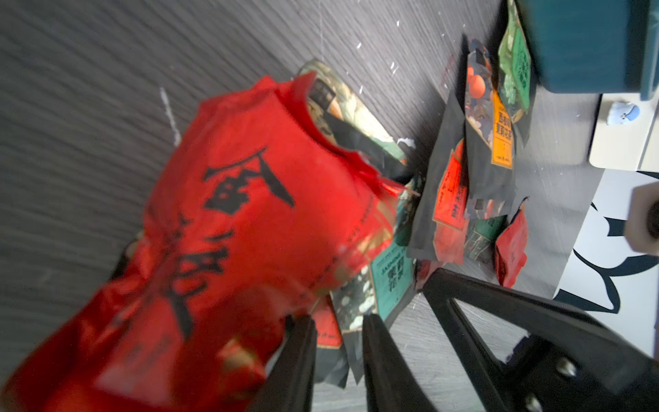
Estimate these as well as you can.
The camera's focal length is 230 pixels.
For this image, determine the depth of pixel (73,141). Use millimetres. I'd estimate 58 millimetres.
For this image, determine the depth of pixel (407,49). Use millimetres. I'd estimate 113 millimetres.
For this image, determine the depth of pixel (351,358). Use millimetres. I'd estimate 121 millimetres.
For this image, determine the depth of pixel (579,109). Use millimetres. I'd estimate 305 millimetres.
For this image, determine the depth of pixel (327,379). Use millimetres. I'd estimate 120 millimetres.
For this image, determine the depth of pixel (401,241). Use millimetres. I'd estimate 122 millimetres.
